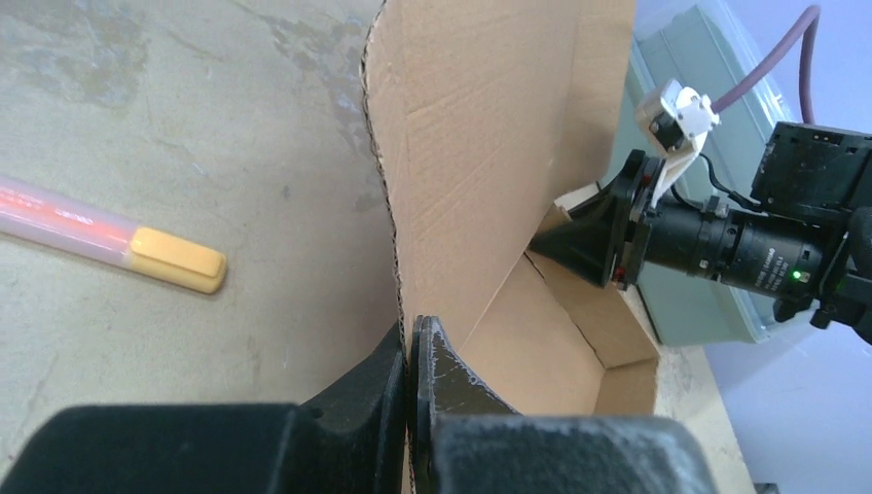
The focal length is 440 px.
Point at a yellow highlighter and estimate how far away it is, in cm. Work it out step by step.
Location: (43, 216)
Endpoints: (101, 260), (116, 215)
Size in pixels = √((116 − 101)² + (260 − 215)²) = 47 px
Actual size ≈ 2.2 cm
Distance from the camera = focal length × actual size / size in pixels = 440 × 2.2 / 47 = 20.6 cm
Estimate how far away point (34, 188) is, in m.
0.20
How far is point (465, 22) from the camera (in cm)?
17.2
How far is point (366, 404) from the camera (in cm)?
7.9
